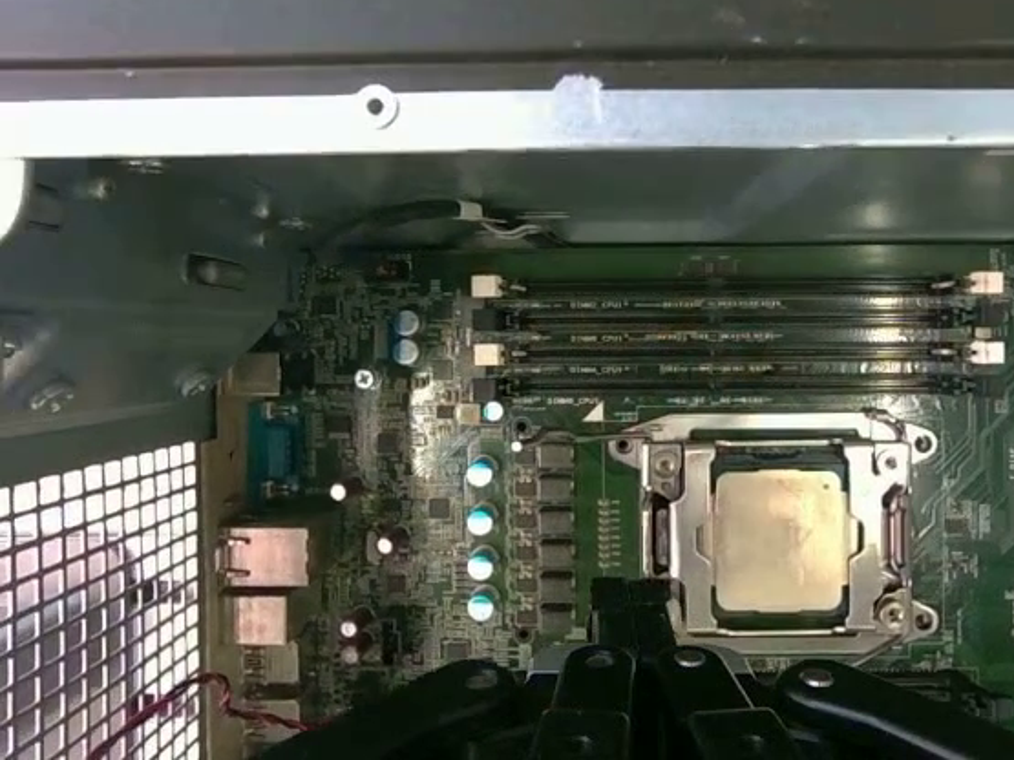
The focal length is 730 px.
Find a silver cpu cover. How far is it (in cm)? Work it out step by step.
Pixel: (777, 512)
Edge pixels: (644, 535), (910, 535)
Size in pixels = 910 - 644 = 266 px
Actual size ≈ 8.2 cm
Distance = focal length · actual size / size in pixels = 730 · 8.2 / 266 = 22.5 cm
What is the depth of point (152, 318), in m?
0.136
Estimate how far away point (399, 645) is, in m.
0.228
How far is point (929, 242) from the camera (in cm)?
22.7
